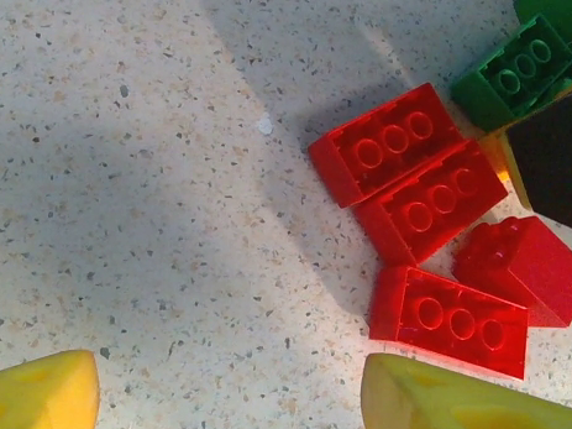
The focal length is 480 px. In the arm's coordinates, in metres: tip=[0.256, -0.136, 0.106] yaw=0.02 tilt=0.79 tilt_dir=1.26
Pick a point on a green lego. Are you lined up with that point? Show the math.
Green lego: at (507, 85)
Where the gripper would land if lowered straight down: (151, 355)
Offset right in the picture ≈ 0.171 m
Offset up in the picture ≈ 0.131 m
Picture right, in the arm's axes = (cos(yaw), sin(yaw)) = (cos(0.02), sin(0.02)) = (1.000, 0.020)
Picture up, in the arm's axes = (-sin(yaw), cos(yaw)) = (-0.020, 1.000)
Move = offset right * picture right + offset up * picture up = 0.171 * (1.000, 0.020) + 0.131 * (-0.020, 1.000) = (0.168, 0.134) m
Goal = tip + move = (0.256, -0.136) + (0.168, 0.134) = (0.424, -0.002) m
Distance to move = sqrt(0.168^2 + 0.134^2) = 0.215 m
Lined up (within 0.02 m)? 0.215 >= 0.02, so no
